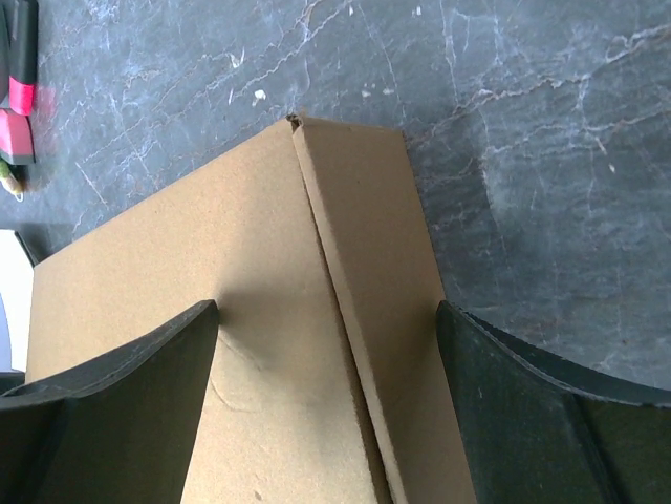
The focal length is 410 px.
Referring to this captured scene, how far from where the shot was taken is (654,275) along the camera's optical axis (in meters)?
0.12

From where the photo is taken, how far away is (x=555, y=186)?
0.430 feet

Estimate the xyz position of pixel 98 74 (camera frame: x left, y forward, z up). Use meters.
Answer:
(0.178, 0.307, 0.135)

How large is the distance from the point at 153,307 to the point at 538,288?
0.15 meters

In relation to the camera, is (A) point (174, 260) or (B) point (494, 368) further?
(A) point (174, 260)

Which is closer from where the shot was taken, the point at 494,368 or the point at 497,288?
the point at 494,368

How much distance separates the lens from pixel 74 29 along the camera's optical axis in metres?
0.32

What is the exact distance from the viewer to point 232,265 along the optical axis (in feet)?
0.45

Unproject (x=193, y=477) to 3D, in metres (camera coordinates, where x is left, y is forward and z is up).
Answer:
(0.058, 0.168, -0.092)

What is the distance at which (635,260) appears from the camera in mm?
122

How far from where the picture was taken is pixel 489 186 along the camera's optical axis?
144 mm

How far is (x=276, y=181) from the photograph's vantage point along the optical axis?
0.12 metres

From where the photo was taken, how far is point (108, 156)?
0.32 m

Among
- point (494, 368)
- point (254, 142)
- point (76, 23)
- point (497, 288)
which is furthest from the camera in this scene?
point (76, 23)

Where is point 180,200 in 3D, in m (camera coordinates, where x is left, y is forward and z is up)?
(0.057, 0.154, 0.020)

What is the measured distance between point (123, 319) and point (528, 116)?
185 millimetres

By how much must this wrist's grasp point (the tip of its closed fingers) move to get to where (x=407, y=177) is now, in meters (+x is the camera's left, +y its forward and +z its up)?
(-0.030, 0.005, 0.049)

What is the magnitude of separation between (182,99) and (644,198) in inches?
9.26

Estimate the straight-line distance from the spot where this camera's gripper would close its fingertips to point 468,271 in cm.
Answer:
5.5

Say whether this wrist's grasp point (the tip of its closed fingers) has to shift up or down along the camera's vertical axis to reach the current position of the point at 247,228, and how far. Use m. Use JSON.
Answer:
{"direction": "up", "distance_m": 0.029}

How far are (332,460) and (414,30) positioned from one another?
0.15 meters

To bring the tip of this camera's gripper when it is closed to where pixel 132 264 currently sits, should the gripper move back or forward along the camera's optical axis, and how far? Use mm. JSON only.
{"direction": "forward", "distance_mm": 30}

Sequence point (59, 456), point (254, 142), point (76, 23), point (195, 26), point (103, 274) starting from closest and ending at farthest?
point (59, 456) < point (254, 142) < point (103, 274) < point (195, 26) < point (76, 23)

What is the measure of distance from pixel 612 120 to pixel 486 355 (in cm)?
7.9

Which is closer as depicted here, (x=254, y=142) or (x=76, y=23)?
(x=254, y=142)

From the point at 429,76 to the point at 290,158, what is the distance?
6.8cm

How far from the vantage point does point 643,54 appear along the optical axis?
11.1 centimetres
